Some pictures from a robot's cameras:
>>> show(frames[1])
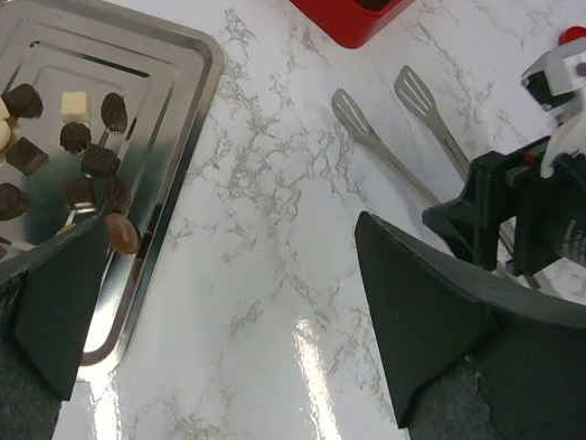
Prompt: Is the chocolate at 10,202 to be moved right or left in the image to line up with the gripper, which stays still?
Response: Right.

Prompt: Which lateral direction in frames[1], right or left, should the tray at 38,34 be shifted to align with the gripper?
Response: Right.

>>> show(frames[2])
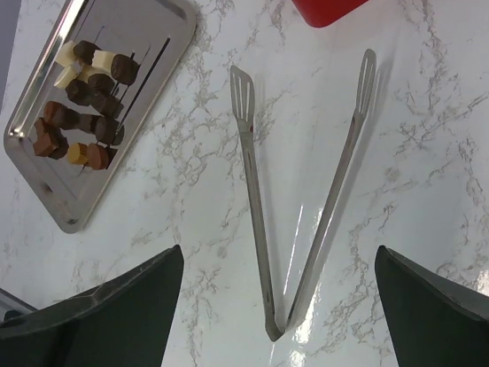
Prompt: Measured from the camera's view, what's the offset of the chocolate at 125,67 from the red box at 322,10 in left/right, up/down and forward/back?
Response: Left: 24.5 cm; down: 0.3 cm; forward: 12.7 cm.

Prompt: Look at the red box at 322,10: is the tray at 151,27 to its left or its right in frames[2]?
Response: Left.

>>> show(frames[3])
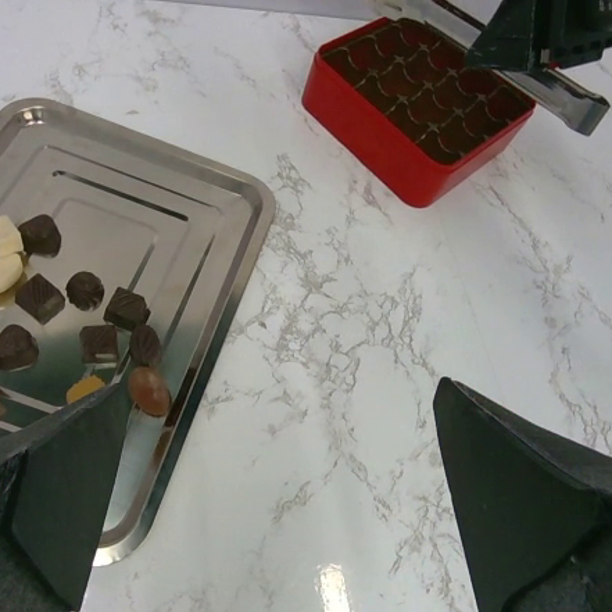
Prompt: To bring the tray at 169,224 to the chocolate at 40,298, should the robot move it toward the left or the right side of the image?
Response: Left.

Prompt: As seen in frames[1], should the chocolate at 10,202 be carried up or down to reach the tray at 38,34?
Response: Up.

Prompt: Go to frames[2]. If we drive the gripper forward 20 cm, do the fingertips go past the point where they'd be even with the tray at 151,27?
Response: No.

